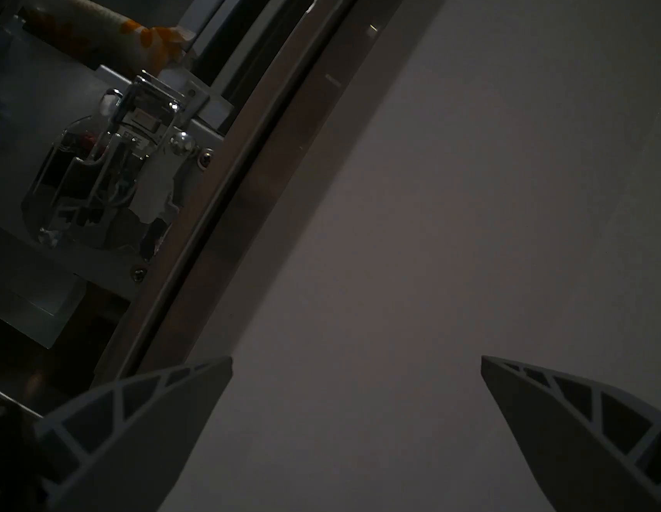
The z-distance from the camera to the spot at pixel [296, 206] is 9.8 in.
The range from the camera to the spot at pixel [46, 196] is 6.9 in.
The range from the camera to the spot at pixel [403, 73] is 9.8 in.
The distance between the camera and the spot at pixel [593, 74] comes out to 10.9 in.
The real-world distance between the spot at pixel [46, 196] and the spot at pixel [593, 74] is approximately 15.5 in.
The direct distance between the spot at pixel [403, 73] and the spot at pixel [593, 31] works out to 7.3 in.
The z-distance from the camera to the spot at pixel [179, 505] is 10.3 in.
